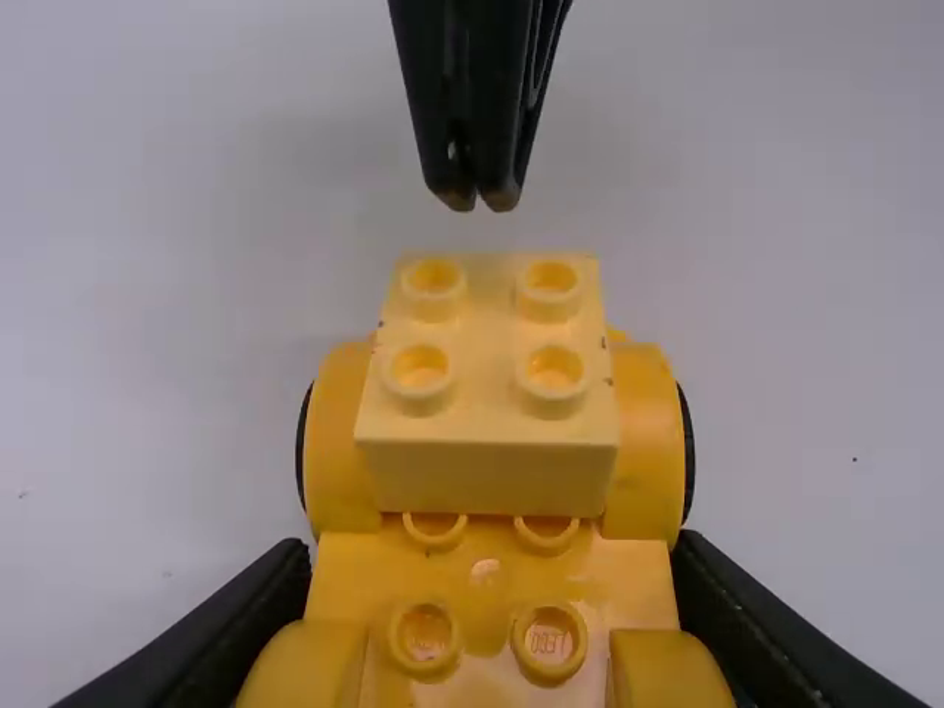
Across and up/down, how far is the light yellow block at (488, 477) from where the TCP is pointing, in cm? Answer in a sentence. Depth aside, aligning with the light yellow block needs a move of 0.0 cm right and 2.6 cm up.
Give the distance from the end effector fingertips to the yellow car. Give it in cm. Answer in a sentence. The Euclidean distance from the gripper fingertips to the yellow car is 1.8 cm.
